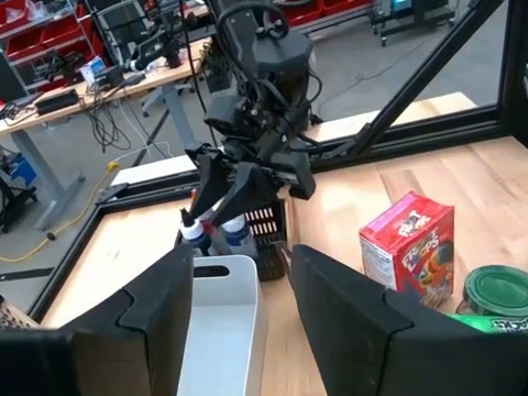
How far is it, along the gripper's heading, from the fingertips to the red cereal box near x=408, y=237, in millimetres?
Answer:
roughly 174 millimetres
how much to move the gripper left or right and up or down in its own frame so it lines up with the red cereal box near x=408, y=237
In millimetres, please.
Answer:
right 155 millimetres, down 74 millimetres
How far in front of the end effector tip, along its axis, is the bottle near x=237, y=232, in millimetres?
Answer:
roughly 303 millimetres
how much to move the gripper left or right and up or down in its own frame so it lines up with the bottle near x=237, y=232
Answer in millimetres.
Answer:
right 20 millimetres, down 131 millimetres
